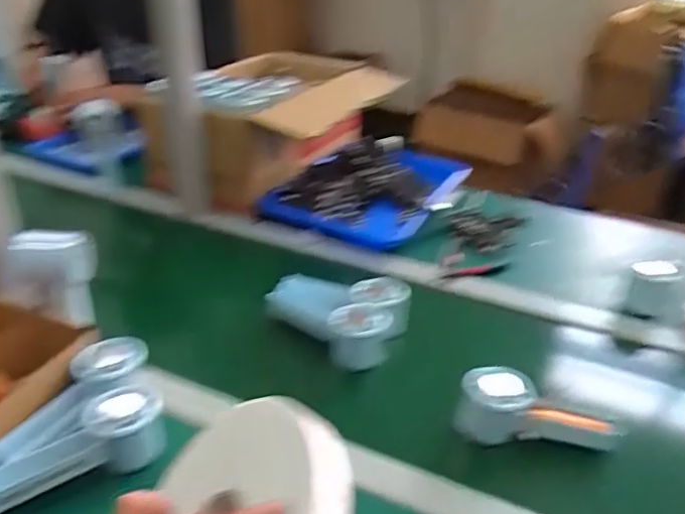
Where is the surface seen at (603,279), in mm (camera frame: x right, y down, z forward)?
(391, 34, 853)

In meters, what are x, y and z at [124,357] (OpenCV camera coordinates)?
(-0.217, 0.100, 0.579)

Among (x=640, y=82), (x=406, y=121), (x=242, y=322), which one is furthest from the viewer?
(x=406, y=121)

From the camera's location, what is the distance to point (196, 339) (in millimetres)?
1060

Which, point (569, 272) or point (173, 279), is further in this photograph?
point (173, 279)

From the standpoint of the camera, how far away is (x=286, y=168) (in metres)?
1.005

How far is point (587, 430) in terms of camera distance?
56.0 centimetres

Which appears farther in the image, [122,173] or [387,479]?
[122,173]

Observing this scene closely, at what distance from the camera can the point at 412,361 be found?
1004 millimetres

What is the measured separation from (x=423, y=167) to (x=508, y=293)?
338mm

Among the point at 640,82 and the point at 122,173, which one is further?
the point at 640,82

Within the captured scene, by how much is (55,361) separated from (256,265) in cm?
41.0

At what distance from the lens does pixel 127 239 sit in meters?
1.018

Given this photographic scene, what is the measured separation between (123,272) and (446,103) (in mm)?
1764

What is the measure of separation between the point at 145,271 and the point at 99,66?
596 mm

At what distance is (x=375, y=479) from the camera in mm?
527

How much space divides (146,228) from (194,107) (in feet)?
0.773

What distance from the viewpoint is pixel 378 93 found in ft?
3.348

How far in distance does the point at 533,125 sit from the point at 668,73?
566 mm

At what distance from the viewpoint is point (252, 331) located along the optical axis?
3.331 feet

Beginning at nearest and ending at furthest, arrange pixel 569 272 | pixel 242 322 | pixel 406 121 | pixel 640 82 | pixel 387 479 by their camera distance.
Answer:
pixel 387 479 < pixel 569 272 < pixel 242 322 < pixel 640 82 < pixel 406 121

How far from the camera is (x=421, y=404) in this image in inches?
40.25

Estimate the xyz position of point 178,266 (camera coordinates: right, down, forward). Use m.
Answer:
(-0.286, 0.017, 1.015)
